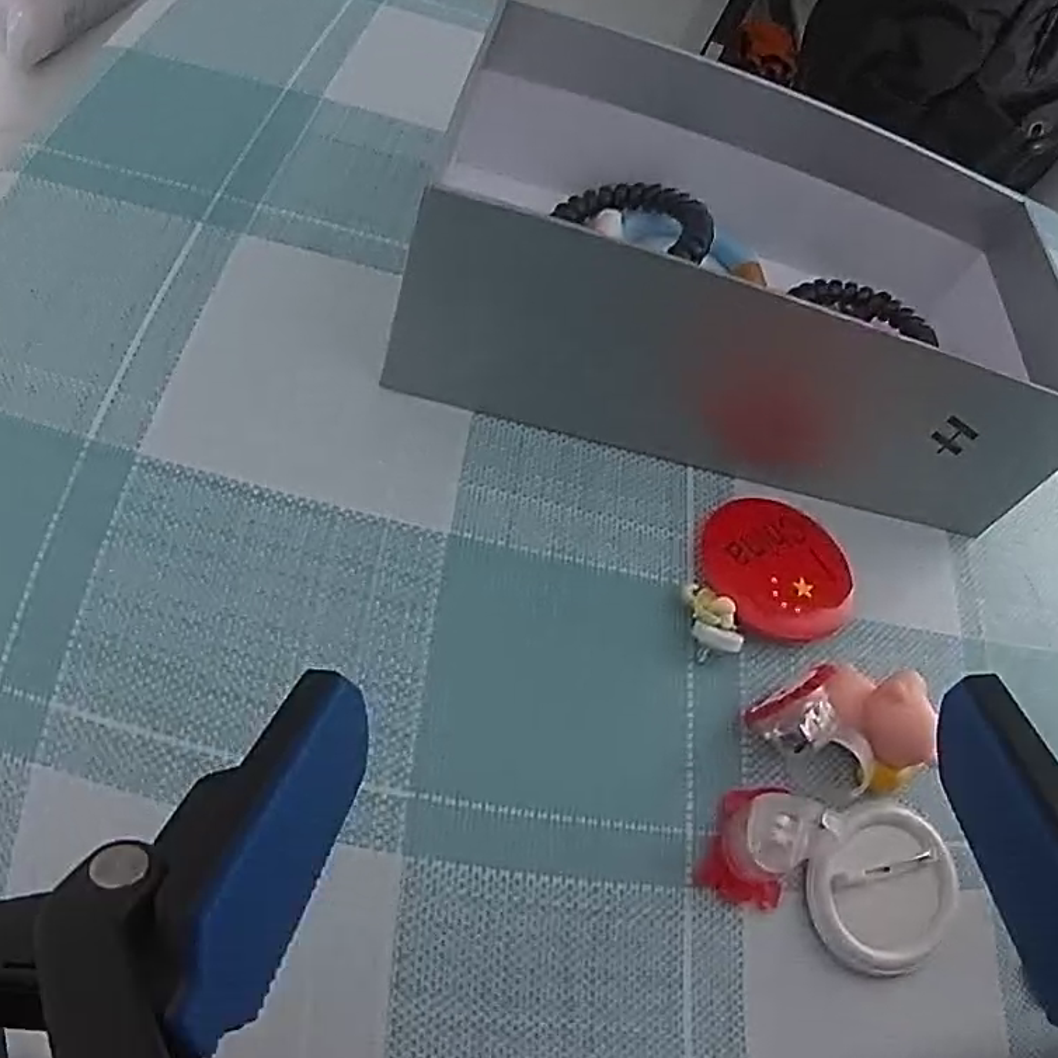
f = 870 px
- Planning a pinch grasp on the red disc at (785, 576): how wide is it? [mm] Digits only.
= 42
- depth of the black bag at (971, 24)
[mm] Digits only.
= 490
